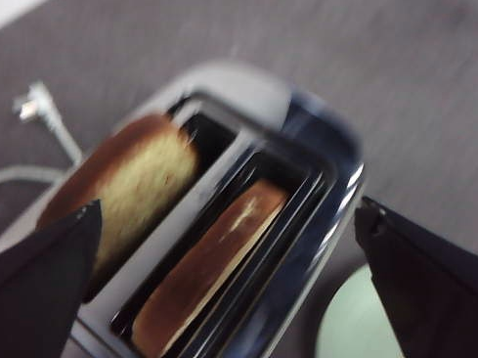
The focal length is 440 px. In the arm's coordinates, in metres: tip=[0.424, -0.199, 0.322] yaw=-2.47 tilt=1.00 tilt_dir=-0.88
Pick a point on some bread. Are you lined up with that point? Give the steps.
Bread: pixel (185, 291)
Spot straight below the gripper: (237, 320)
Gap right in the image ≈ -0.025 m
Gap up in the image ≈ 0.006 m
Image right, in the arm's axes = (cos(yaw), sin(yaw)) = (cos(-2.47), sin(-2.47)) = (-0.783, -0.622)
Image up, in the arm's axes = (-sin(yaw), cos(yaw)) = (0.622, -0.783)
Move = gap right × image right + gap up × image up = -0.025 × (-0.783, -0.622) + 0.006 × (0.622, -0.783) = (0.023, 0.011) m
Target = tip + move = (0.424, -0.199) + (0.023, 0.011) = (0.447, -0.188) m
Length of the move = √(0.023² + 0.011²) = 0.025 m
Lined up (within 0.02 m)? 0.025 ≥ 0.02, so no
